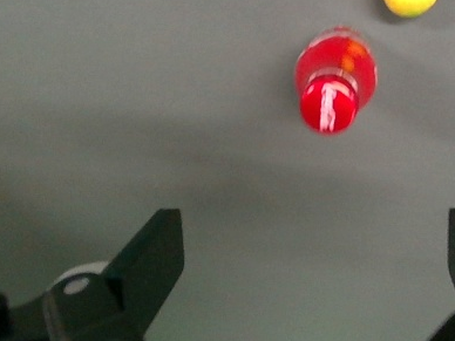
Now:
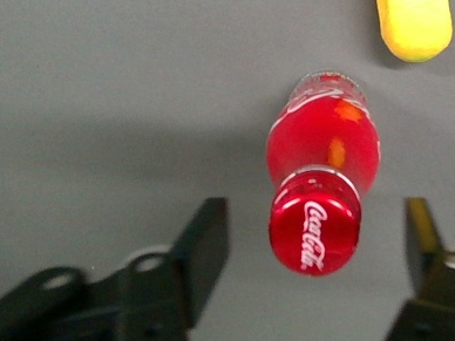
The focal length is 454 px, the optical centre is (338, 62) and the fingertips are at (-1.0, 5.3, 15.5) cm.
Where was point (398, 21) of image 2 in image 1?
out of view
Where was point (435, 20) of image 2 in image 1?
out of view
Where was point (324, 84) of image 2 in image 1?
[335, 30]
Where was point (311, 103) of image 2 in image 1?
[327, 40]
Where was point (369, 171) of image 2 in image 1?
[370, 88]
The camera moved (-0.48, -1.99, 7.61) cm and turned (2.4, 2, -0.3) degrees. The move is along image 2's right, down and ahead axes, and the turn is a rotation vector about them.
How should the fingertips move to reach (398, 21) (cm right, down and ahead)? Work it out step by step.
Match in image 1: out of view, so can't triangulate
Estimated depth ≈ 25.9 cm
Right of the camera = (x − centre x) × depth / focal length = (398 − 338) × 25.9 / 454 = 3.4 cm
Down from the camera = (y − centre y) × depth / focal length = (21 − 62) × 25.9 / 454 = -2.3 cm
From the fingertips = (right, down, depth) − fingertips = (3.4, -2.3, 25.9) − (-1.0, 5.3, 15.5) = (4.4, -7.6, 10.4) cm
Is that point where the fingertips would close? no
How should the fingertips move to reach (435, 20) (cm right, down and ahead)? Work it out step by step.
Match in image 1: out of view, so can't triangulate
Estimated depth ≈ 25.8 cm
Right of the camera = (x − centre x) × depth / focal length = (435 − 338) × 25.8 / 454 = 5.5 cm
Down from the camera = (y − centre y) × depth / focal length = (20 − 62) × 25.8 / 454 = -2.4 cm
From the fingertips = (right, down, depth) − fingertips = (5.5, -2.4, 25.8) − (-1.0, 5.3, 15.5) = (6.5, -7.7, 10.3) cm
Is that point where the fingertips would close? no
